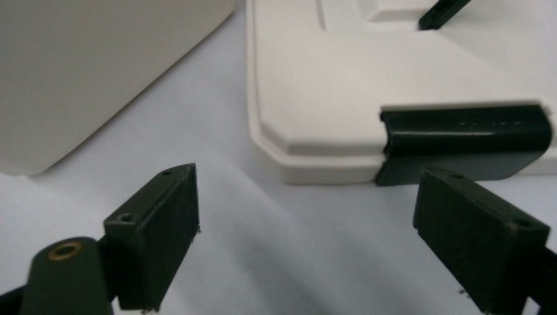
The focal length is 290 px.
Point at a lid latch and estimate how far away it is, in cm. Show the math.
Pixel: (463, 141)
Endpoints: (385, 146), (550, 142)
Size in the image = sqrt((550 - 385)^2 + (146 - 142)^2) = 165 px
Actual size: about 6.7 cm
Distance from the camera = focal length * actual size / size in the image = 290 * 6.7 / 165 = 11.8 cm
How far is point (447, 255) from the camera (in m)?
0.08
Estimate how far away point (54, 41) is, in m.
0.11
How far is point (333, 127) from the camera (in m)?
0.11
